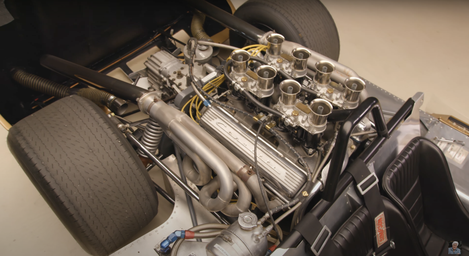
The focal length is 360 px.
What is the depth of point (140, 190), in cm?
126.0
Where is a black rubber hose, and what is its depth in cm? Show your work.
Position in the image: (260, 181)
Edges: (261, 122), (280, 240)
Size in pixels = √((280 − 261)² + (240 − 122)²) = 120 px
Real size ≈ 37.4 cm
Distance from the camera = focal length × real size / size in pixels = 360 × 37.4 / 120 = 112.2 cm
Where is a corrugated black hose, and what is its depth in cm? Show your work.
Position in the image: (68, 92)
Edges: (12, 75), (126, 106)
Size in pixels = √((126 − 12)² + (106 − 75)²) = 118 px
Real size ≈ 58.8 cm
Distance from the camera = focal length × real size / size in pixels = 360 × 58.8 / 118 = 179.4 cm
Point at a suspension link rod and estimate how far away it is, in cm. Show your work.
Position in the image: (171, 174)
Edges: (126, 133), (229, 223)
Size in pixels = √((229 − 126)² + (223 − 133)²) = 137 px
Real size ≈ 52.6 cm
Distance from the camera = focal length × real size / size in pixels = 360 × 52.6 / 137 = 138.2 cm
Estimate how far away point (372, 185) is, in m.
1.194
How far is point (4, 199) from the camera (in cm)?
149.4
